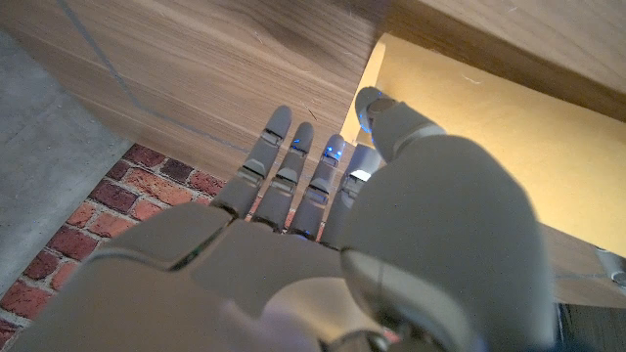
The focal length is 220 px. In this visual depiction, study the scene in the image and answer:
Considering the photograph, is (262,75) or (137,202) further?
(137,202)

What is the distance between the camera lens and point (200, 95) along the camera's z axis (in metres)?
0.37

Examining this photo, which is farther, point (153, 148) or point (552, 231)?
point (153, 148)

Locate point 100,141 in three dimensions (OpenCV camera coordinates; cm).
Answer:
(-66.3, -12.0, 66.5)

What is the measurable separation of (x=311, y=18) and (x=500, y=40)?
164mm

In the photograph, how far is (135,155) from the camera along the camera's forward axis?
2.263ft

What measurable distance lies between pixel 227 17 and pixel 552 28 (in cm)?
29.2

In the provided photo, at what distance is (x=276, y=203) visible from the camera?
11.3 cm

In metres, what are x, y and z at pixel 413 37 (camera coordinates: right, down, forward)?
(0.088, -0.123, 0.198)

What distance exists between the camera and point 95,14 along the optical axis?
29.7 cm

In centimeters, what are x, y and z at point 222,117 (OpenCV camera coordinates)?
(-17.9, -11.6, 41.2)

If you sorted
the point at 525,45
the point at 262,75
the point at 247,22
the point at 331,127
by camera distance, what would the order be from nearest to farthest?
1. the point at 525,45
2. the point at 247,22
3. the point at 262,75
4. the point at 331,127

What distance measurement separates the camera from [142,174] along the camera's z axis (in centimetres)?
67.9

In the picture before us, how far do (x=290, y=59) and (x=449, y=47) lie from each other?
16.5cm

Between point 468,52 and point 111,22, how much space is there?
44.3 centimetres

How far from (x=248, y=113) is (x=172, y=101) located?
0.558 ft

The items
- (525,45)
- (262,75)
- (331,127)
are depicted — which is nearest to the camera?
(525,45)

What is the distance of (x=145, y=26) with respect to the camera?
0.945 feet

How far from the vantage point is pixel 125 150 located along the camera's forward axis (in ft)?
2.31

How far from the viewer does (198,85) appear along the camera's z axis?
13.91 inches

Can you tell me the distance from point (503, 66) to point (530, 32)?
28mm

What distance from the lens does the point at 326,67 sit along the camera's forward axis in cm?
25.2

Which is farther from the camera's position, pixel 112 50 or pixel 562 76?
pixel 112 50
